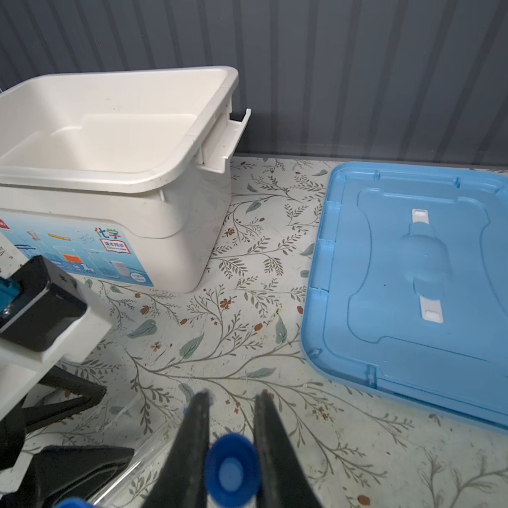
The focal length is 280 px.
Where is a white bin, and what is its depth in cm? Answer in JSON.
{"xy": [71, 202], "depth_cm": 25.2}
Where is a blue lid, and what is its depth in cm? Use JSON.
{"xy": [449, 321], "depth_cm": 28.0}
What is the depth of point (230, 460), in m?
0.075
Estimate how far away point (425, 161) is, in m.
0.496
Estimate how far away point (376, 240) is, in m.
0.360
